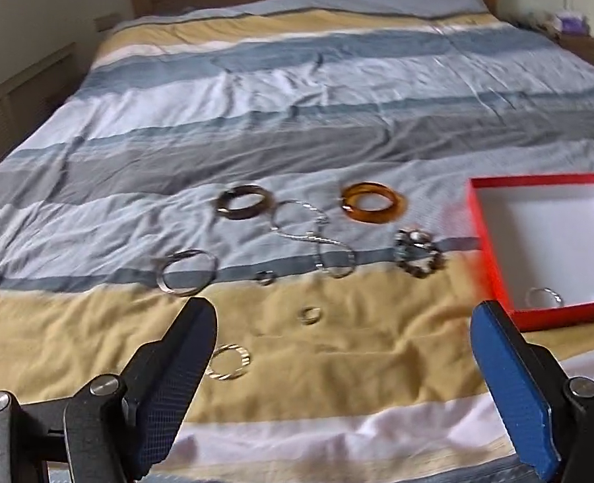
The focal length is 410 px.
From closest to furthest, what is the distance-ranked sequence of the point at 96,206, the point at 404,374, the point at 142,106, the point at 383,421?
the point at 383,421 → the point at 404,374 → the point at 96,206 → the point at 142,106

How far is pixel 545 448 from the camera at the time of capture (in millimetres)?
64

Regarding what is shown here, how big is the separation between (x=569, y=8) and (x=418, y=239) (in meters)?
2.130

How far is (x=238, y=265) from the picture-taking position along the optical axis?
0.459 m

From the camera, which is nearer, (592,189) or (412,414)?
(412,414)

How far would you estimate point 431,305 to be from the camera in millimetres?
374

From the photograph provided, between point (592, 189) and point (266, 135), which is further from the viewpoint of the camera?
point (266, 135)

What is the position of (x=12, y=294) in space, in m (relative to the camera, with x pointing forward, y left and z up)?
(0.449, 0.386, -0.082)

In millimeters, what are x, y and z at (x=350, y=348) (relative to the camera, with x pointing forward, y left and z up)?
(348, -45, -95)

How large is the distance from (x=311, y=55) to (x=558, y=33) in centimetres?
135.2

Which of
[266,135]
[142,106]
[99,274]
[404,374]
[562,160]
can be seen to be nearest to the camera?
[404,374]

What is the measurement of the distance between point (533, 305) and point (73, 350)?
0.475 metres

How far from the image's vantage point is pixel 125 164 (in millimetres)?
689

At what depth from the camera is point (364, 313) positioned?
37.9cm

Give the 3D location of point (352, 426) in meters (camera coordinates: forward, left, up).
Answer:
(0.293, -0.039, -0.145)

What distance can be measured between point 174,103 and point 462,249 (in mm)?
767

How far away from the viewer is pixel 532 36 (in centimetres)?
107.3

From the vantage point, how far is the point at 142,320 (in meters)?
0.403

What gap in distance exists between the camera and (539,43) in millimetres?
1017

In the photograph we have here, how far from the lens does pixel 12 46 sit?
1.373 m

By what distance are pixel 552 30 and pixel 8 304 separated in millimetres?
2241

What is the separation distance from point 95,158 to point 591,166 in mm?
884

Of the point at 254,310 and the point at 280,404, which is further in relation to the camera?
the point at 254,310
